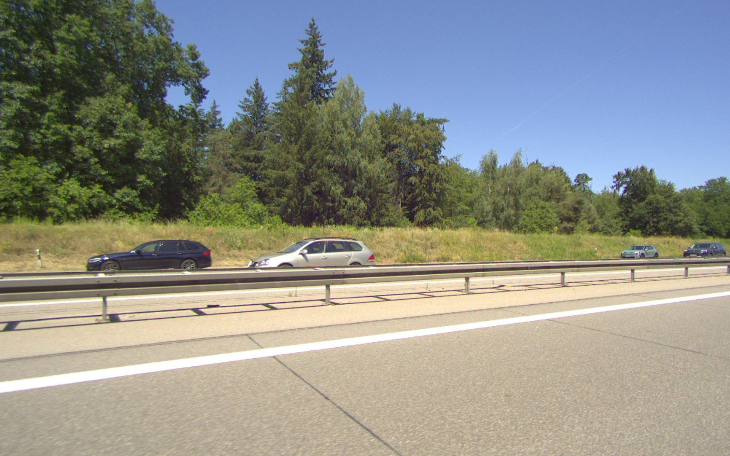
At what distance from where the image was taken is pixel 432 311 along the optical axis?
745 cm

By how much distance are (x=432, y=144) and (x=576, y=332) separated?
5710 centimetres

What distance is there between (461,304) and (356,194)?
41563 millimetres

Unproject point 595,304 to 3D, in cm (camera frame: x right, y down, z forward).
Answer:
(476, 152, 871)

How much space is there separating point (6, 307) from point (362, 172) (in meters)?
42.7

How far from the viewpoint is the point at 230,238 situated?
27.9m

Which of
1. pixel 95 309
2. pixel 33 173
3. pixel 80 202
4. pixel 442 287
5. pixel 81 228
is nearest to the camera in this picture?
pixel 95 309

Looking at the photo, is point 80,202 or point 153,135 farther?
point 153,135

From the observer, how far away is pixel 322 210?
49770 millimetres

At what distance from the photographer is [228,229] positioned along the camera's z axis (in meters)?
28.9

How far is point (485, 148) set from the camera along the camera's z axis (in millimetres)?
64396

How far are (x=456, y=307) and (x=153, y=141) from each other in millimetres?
35121

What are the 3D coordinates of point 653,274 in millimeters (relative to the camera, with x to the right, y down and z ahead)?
(10589, 1658, 15558)

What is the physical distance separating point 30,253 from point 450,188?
49.5m

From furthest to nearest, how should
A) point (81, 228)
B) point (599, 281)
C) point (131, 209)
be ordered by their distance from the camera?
point (131, 209)
point (81, 228)
point (599, 281)

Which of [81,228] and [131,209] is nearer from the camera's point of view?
[81,228]

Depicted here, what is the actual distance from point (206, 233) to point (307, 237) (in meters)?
7.14

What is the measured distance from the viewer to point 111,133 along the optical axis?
108 ft

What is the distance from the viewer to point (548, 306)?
8327 mm

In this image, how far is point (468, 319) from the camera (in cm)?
685

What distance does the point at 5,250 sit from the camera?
21334 mm

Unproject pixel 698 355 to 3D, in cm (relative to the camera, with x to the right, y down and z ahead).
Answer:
(414, 152, 526)

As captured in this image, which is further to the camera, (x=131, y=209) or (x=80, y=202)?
(x=131, y=209)
